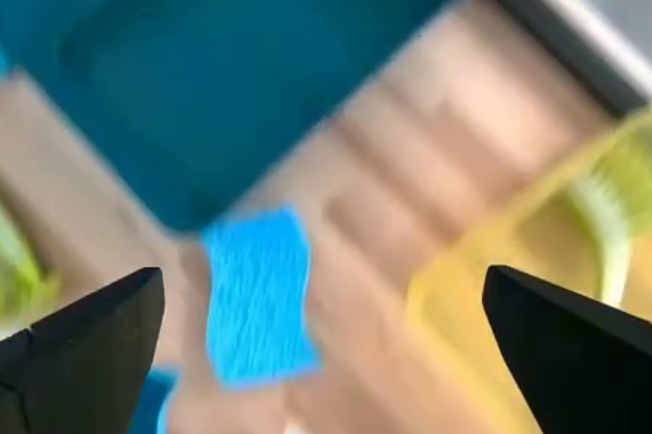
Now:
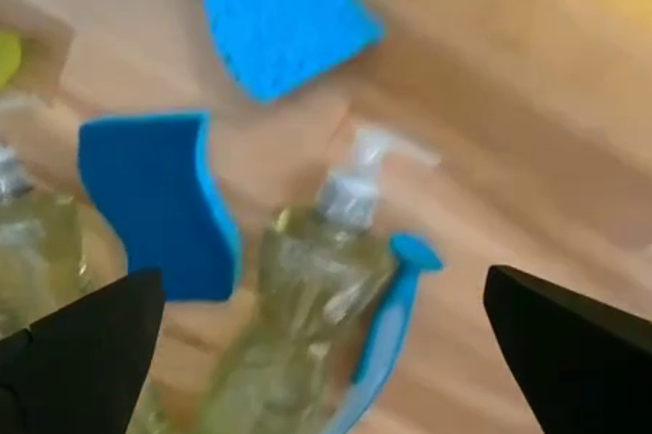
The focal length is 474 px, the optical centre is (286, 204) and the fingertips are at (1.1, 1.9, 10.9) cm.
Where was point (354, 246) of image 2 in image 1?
out of view
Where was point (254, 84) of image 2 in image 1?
[225, 372]
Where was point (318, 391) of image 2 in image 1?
out of view
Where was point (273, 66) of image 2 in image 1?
[243, 365]
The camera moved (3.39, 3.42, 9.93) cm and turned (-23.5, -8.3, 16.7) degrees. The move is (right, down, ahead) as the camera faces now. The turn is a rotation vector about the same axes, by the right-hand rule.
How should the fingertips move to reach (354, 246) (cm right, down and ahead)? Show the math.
In image 1: out of view, so can't triangulate
Depth ≈ 21.2 cm
Right of the camera = (x - centre x) · depth / focal length = (354 - 286) · 21.2 / 474 = 3.0 cm
Down from the camera = (y - centre y) · depth / focal length = (246 - 204) · 21.2 / 474 = 1.9 cm
Offset = (right, down, depth) - fingertips = (3.0, 1.9, 21.2) - (1.1, 1.9, 10.9) = (1.9, 0.0, 10.3) cm
If I closed now, would that point be between the fingertips? no
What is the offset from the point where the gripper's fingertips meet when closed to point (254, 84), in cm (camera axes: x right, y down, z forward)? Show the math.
In image 1: (225, 372)
Lens distortion: small
With the camera's turn undone = (225, 372) rotated by (23.5, 8.3, -16.7) degrees = (316, 173)
Disparity in y = 173 - 84 = 89 px
Pixels from centre = 173 - 204 = -31 px
Depth = (focal length · move down - pixels from centre · move ahead) / disparity = (474 · 3.42 - (-31) · 9.93) / 89 = (1621.08 - (-307.83)) / 89 = 1928.91 / 89 = 21.7 cm
Right of the camera = (x - centre x) · depth / focal length = (254 - 286) · 21.7 / 474 = -1.5 cm
Down from the camera = (y - centre y) · depth / focal length = (84 - 204) · 21.7 / 474 = -5.5 cm
Offset = (right, down, depth) - fingertips = (-1.5, -5.5, 21.7) - (1.1, 1.9, 10.9) = (-2.6, -7.4, 10.8) cm
If I closed now, would that point be between the fingertips? no
